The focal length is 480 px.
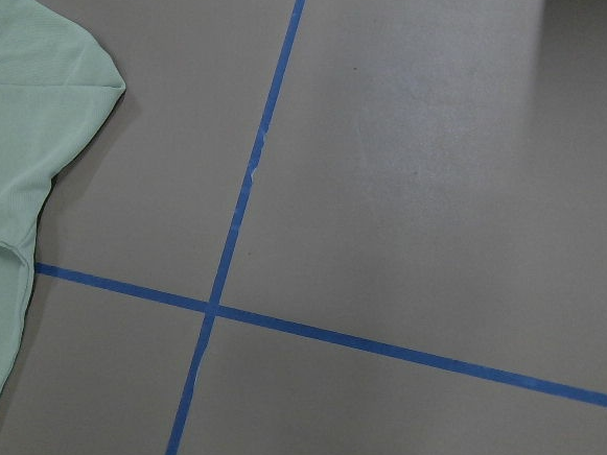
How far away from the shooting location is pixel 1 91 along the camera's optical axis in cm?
52.6

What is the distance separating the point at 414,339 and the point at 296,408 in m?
0.12

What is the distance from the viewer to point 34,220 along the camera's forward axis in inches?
18.87

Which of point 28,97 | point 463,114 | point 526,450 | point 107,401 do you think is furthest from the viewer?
point 28,97

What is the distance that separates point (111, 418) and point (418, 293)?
29.3cm

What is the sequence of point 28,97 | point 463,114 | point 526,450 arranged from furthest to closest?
point 28,97 → point 463,114 → point 526,450

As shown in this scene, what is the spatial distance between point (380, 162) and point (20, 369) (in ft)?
1.27

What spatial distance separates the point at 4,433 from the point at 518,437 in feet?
1.46

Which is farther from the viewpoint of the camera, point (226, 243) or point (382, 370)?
point (226, 243)

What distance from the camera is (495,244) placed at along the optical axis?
0.43m

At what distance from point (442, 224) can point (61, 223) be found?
1.211 ft

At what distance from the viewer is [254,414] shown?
16.42 inches

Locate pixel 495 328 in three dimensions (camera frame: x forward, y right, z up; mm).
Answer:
(413, 165, -87)

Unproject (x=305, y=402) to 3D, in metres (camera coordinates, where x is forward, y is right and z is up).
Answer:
(0.415, 0.002, -0.150)

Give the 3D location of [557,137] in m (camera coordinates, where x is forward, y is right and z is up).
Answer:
(0.448, 0.238, 0.085)

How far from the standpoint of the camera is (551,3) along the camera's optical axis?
481 millimetres

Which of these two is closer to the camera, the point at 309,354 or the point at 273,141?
the point at 309,354

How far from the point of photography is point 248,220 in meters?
0.46

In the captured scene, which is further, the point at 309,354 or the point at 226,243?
the point at 226,243

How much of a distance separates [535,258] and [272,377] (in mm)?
254

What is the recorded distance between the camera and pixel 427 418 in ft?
1.32

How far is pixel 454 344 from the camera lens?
41.3 centimetres

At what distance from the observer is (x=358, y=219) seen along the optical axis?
0.45 metres
